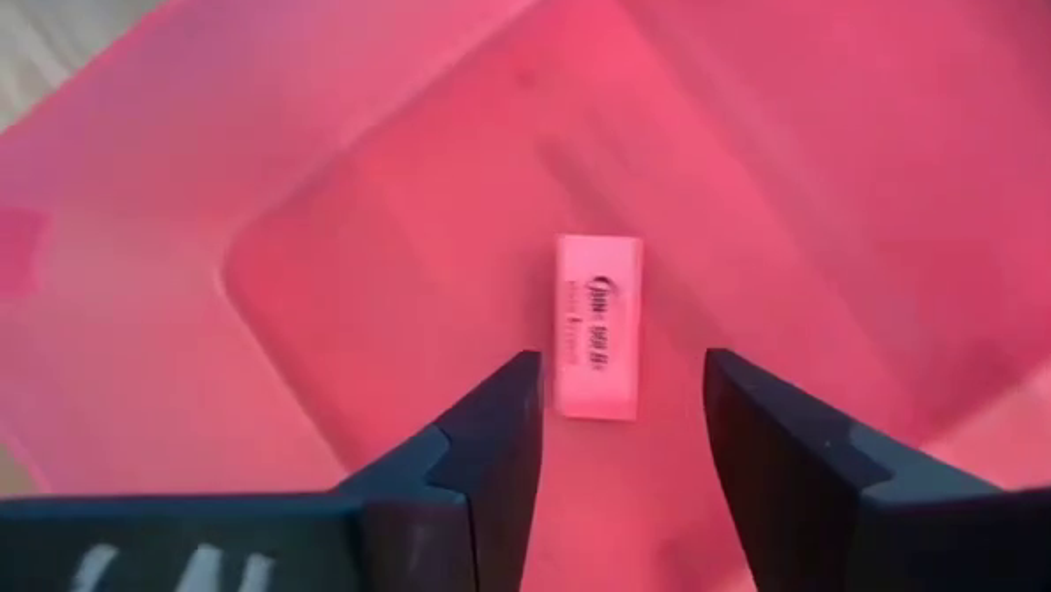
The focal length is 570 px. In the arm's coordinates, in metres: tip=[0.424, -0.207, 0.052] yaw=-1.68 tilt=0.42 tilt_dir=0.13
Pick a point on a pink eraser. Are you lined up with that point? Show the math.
Pink eraser: at (597, 258)
Where the gripper would land: (633, 351)
Gap right in the picture ≈ -0.009 m
Gap up in the picture ≈ 0.025 m
Picture right, in the arm's axes = (cos(yaw), sin(yaw)) = (cos(-1.68), sin(-1.68)) = (-0.109, -0.994)
Picture up, in the arm's axes = (-sin(yaw), cos(yaw)) = (0.994, -0.109)
Move = gap right × picture right + gap up × picture up = -0.009 × (-0.109, -0.994) + 0.025 × (0.994, -0.109) = (0.026, 0.006) m
Goal = tip + move = (0.424, -0.207) + (0.026, 0.006) = (0.450, -0.201) m
Distance to move = √(0.026² + 0.006²) = 0.027 m
Lined up (within 0.02 m)? 0.027 ≥ 0.02, so no
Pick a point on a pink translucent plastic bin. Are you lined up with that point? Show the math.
Pink translucent plastic bin: at (295, 184)
Where the gripper would land: (633, 351)
Gap right in the picture ≈ -0.099 m
Gap up in the picture ≈ 0.048 m
Picture right, in the arm's axes = (cos(yaw), sin(yaw)) = (cos(-1.68), sin(-1.68)) = (-0.109, -0.994)
Picture up, in the arm's axes = (-sin(yaw), cos(yaw)) = (0.994, -0.109)
Move = gap right × picture right + gap up × picture up = -0.099 × (-0.109, -0.994) + 0.048 × (0.994, -0.109) = (0.059, 0.093) m
Goal = tip + move = (0.424, -0.207) + (0.059, 0.093) = (0.483, -0.114) m
Distance to move = √(0.059² + 0.093²) = 0.110 m
Lined up (within 0.02 m)? 0.110 ≥ 0.02, so no
